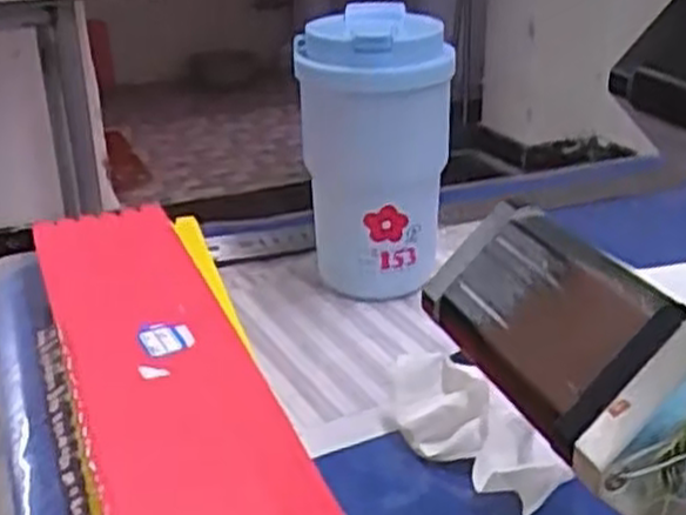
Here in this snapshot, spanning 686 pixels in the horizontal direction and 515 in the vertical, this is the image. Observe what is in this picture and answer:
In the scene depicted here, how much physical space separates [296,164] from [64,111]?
103.9 centimetres

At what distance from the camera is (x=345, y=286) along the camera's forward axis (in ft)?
1.80

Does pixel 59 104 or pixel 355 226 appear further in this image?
pixel 59 104

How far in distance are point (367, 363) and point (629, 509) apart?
0.983ft

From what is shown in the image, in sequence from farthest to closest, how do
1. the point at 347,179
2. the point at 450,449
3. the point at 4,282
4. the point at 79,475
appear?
the point at 4,282
the point at 347,179
the point at 450,449
the point at 79,475

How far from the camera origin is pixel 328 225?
56.9 centimetres

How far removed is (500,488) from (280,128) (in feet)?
8.17

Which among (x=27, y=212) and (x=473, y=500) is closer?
(x=473, y=500)

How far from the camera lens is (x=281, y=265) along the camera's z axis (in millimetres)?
589

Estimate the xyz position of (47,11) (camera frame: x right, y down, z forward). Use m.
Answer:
(-0.398, -0.331, 1.261)

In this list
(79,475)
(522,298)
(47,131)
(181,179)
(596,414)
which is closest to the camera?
(596,414)

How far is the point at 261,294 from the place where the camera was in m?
0.55

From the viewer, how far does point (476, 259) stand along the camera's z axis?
0.814 ft

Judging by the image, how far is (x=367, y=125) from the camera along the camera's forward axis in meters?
0.48

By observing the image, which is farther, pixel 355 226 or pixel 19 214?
pixel 19 214

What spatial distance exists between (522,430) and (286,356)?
13.4cm

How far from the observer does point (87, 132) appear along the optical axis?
1507 mm

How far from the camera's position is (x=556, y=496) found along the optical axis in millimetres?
364

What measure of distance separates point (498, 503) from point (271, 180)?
7.105 ft

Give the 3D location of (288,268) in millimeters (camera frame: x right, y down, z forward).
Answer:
(-35, 7, 589)

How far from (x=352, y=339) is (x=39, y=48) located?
100.9cm

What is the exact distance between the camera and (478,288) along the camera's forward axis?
241 mm

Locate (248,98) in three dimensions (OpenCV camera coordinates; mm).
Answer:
(-284, -477, 2796)
